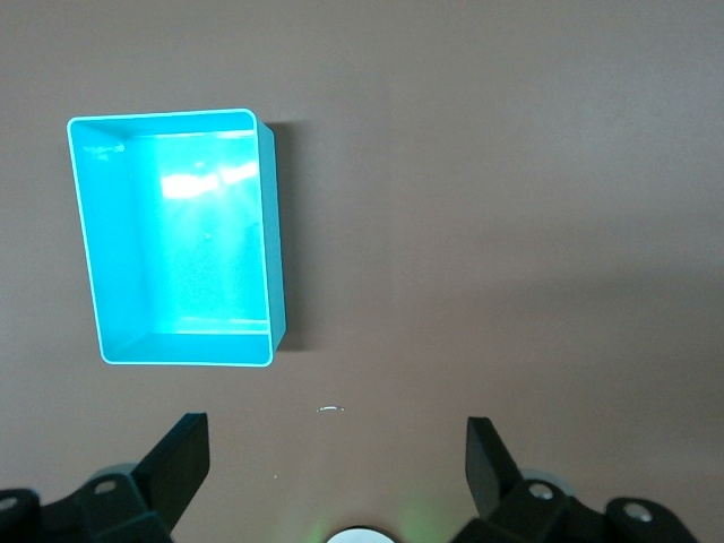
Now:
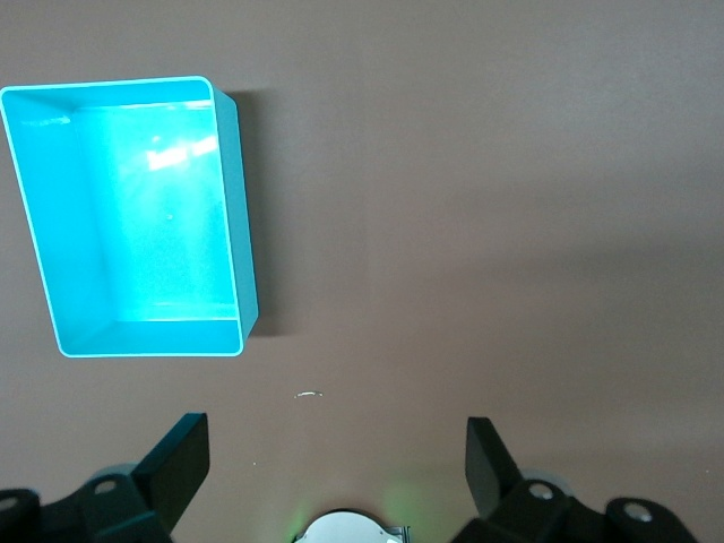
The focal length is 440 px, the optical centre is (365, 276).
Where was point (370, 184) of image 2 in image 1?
[395, 209]
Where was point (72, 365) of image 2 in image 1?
[113, 371]
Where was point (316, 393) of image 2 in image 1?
[338, 407]
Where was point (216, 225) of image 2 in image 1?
[250, 245]
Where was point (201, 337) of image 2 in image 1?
[233, 349]
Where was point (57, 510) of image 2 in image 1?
on the gripper
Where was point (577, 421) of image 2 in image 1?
[594, 443]
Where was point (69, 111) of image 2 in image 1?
[123, 139]
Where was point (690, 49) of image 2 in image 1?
[697, 88]
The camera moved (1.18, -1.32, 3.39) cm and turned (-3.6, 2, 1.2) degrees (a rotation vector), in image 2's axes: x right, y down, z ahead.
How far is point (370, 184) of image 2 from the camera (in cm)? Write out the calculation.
In image 1: (395, 209)
Lens distortion: small
With the camera's turn undone = (395, 209) rotated by (3.6, -2, -1.2) degrees = (378, 180)
Shift in x = 378 - 370 = 8 px, too small to triangulate
Depth by eye ≈ 57.5 cm
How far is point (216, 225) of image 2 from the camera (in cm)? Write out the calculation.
In image 1: (250, 245)
Lens distortion: small
With the camera's turn undone = (250, 245) rotated by (3.6, -2, -1.2) degrees = (232, 219)
Shift in x = 232 - 216 = 16 px
Pixels from centre = 232 - 365 = -133 px
Depth = (focal length * move right - pixels from centre * move ahead) / shift = (440 * 1.18 - (-133) * 3.39) / 16 = (519.2 - (-450.87)) / 16 = 970.07 / 16 = 60.6 cm
